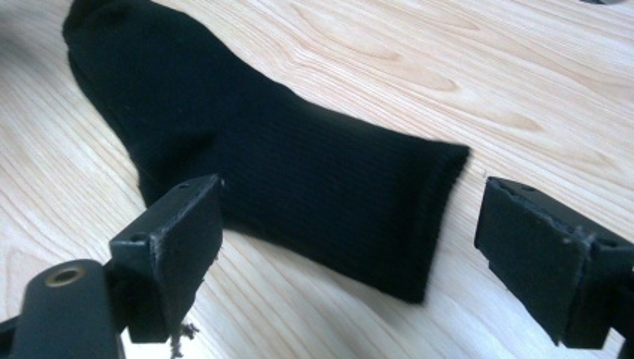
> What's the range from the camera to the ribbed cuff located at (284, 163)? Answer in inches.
About 6.1 in from the camera.
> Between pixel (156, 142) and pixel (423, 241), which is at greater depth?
Pixel (156, 142), by depth.
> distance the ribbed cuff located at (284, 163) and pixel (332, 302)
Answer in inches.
roughly 2.6 in
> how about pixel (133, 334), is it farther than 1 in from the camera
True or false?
True
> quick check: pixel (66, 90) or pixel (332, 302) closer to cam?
The closer one is pixel (332, 302).
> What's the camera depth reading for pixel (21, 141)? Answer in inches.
That's 7.2 in.
